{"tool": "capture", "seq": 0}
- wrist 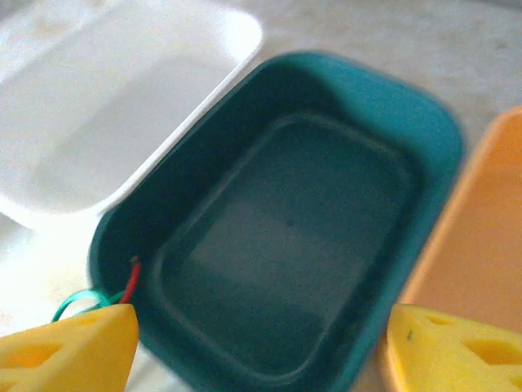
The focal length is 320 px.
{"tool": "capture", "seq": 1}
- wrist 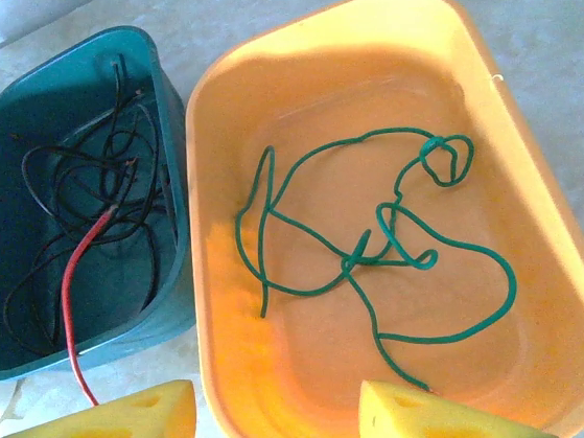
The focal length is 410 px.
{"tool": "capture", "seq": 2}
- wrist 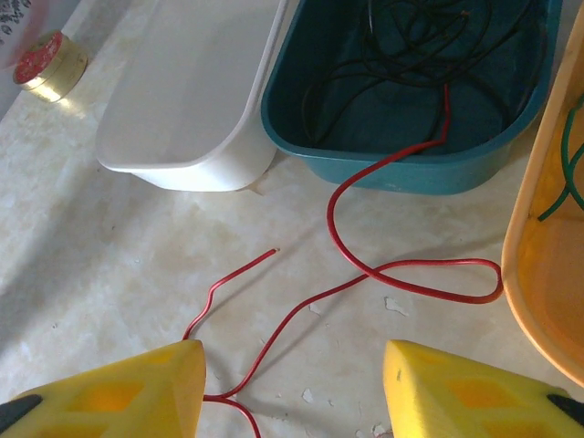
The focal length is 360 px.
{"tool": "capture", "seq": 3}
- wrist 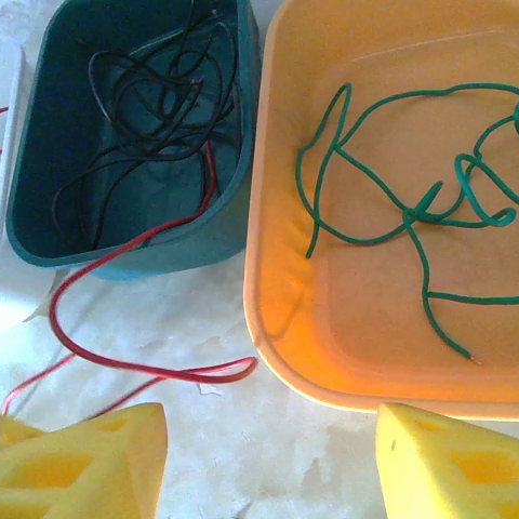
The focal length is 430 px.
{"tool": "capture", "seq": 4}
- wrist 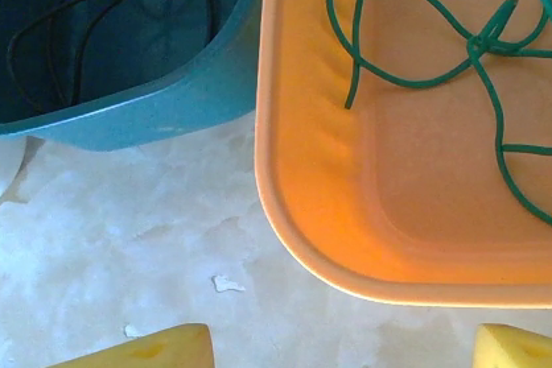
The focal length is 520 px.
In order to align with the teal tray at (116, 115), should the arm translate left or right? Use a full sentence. Relative to my fingers, the teal tray at (116, 115) is on my left.
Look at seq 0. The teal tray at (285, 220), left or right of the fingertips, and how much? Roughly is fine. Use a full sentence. The off-center distance of the teal tray at (285, 220) from the gripper centerline is 2 cm to the right.
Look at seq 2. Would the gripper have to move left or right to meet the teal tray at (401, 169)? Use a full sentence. Relative to my fingers, the teal tray at (401, 169) is on my right.
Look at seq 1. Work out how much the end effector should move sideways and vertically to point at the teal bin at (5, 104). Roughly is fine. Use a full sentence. Lining the jaws up with the teal bin at (5, 104) requires a translation of 22 cm to the left and 3 cm up.
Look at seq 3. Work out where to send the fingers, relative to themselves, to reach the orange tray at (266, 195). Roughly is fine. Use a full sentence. The hand-frame displacement from the fingertips to the orange tray at (266, 195) is 0 cm to the left, 1 cm up and 13 cm forward.
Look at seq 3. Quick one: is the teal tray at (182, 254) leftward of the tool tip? Yes
